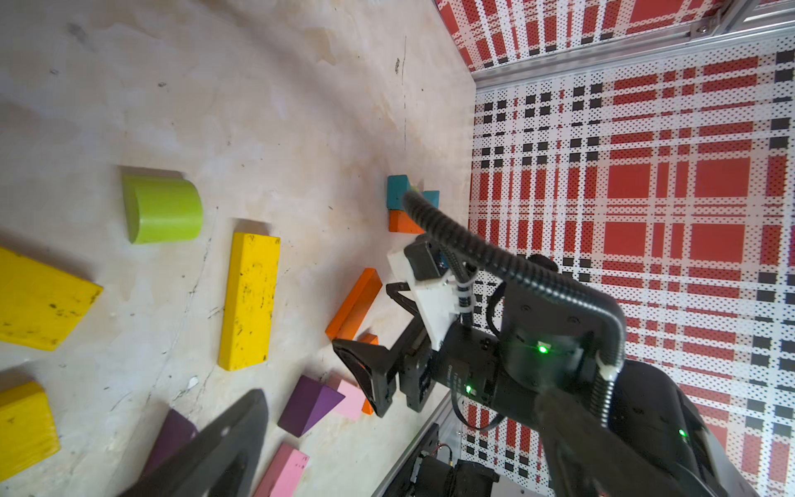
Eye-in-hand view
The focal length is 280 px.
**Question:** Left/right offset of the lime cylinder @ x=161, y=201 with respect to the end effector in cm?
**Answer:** Left 12.7 cm

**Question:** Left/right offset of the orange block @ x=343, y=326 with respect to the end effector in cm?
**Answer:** Left 6.0 cm

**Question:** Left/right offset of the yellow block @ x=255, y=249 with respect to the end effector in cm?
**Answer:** Left 10.4 cm

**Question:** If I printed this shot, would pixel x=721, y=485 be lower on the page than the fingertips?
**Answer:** Yes

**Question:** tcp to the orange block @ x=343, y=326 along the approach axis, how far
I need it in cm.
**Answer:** 16.1 cm

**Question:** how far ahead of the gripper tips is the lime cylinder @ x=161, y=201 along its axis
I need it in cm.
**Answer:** 8.0 cm

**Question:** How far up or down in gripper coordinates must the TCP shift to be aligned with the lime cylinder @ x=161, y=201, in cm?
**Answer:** Up 4.1 cm

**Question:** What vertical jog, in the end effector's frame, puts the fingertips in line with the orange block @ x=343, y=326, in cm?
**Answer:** Down 11.4 cm

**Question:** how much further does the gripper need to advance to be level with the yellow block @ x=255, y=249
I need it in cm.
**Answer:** 11.4 cm

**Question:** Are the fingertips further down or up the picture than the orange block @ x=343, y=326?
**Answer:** Down

